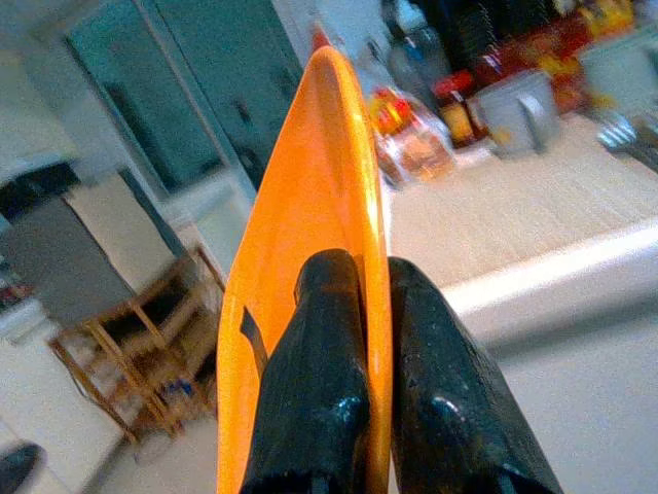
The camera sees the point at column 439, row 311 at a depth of 0.070 m.
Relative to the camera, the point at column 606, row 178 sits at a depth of 0.435 m.
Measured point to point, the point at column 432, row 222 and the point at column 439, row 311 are 0.467 m apart.
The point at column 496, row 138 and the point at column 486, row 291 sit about 0.304 m from each other.
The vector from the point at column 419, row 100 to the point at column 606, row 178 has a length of 0.346 m.
